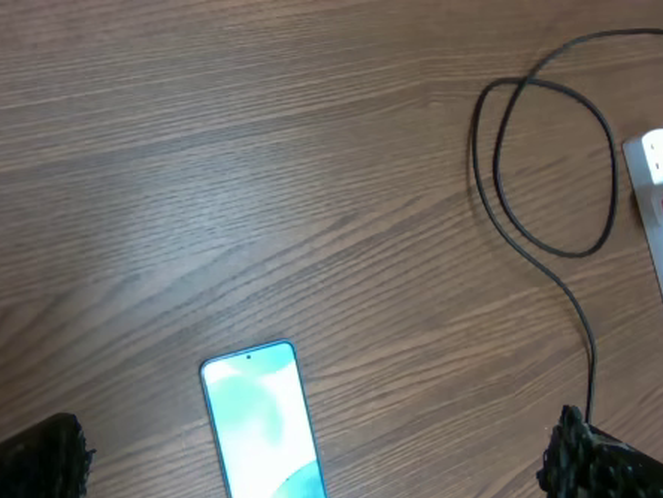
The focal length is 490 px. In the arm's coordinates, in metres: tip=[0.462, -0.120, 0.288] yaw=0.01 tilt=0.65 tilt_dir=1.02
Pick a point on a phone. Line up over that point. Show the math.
Phone: pixel (250, 379)
Spot straight below the gripper: (178, 342)
Error right in the image ≈ 0.054 m
Error up in the image ≈ -0.029 m
Image right, in the arm's axes = (cos(yaw), sin(yaw)) = (cos(0.01), sin(0.01)) = (1.000, 0.010)
Image up, in the arm's axes = (-sin(yaw), cos(yaw)) = (-0.010, 1.000)
Move = error right × image right + error up × image up = 0.054 × (1.000, 0.010) + (-0.029) × (-0.010, 1.000) = (0.054, -0.028) m
New position = tip + move = (0.462, -0.120) + (0.054, -0.028) = (0.516, -0.148) m
Distance to move = √(0.054² + (-0.028)²) = 0.061 m
Already lined up (within 0.02 m)? 0.061 ≥ 0.02, so no
